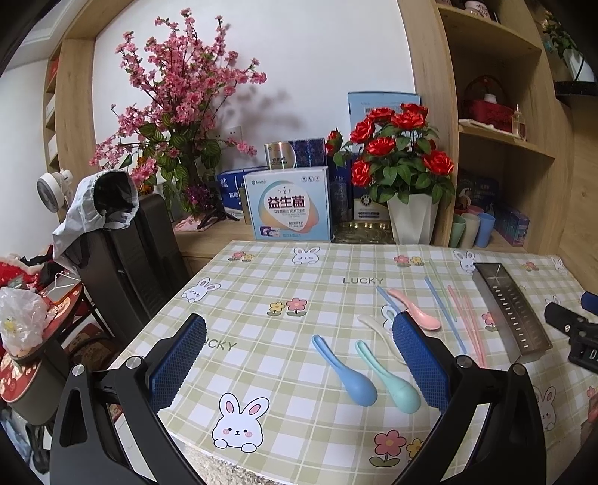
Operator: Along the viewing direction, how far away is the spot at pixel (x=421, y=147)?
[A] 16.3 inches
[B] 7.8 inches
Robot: [A]
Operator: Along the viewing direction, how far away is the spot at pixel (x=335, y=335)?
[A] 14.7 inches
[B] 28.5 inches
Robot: [A]
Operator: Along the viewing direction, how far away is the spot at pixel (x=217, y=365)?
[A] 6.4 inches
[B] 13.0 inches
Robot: [B]
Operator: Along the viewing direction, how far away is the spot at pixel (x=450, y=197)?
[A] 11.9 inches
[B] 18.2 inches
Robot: [B]
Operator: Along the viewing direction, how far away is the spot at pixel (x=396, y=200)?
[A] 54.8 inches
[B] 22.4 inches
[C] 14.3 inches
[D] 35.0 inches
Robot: [B]
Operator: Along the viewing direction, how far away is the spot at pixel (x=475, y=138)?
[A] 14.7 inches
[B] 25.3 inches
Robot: [B]
